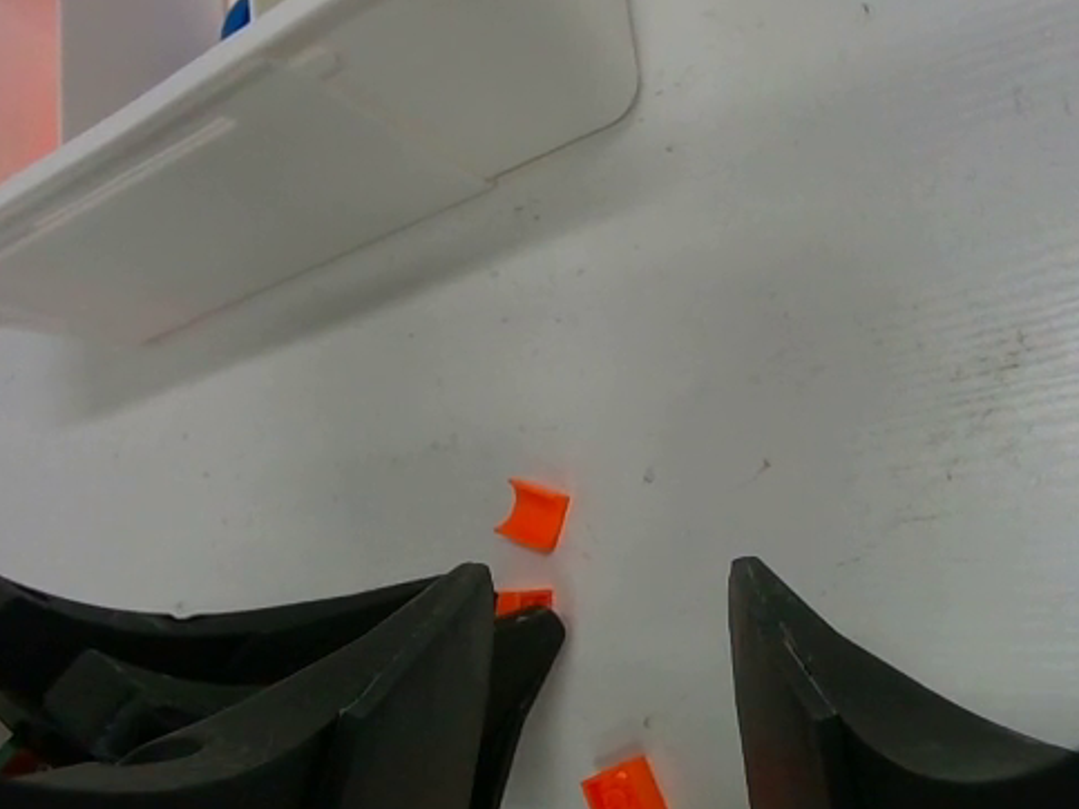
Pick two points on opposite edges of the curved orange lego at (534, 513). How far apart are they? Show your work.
Actual size ~ 1.8 cm
Edge pixels: (525, 545), (542, 485)
Apparent size = sqrt((542 - 525)**2 + (545 - 485)**2) = 62 px
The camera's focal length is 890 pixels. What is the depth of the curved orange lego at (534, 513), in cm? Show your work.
Depth = focal length * actual size / apparent size = 890 * 1.8 / 62 = 25.8 cm
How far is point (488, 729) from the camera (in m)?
0.217
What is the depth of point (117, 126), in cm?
20.5
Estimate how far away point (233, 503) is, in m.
0.312
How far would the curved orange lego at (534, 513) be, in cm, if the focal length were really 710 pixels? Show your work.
Depth = focal length * actual size / apparent size = 710 * 1.8 / 62 = 20.6 cm
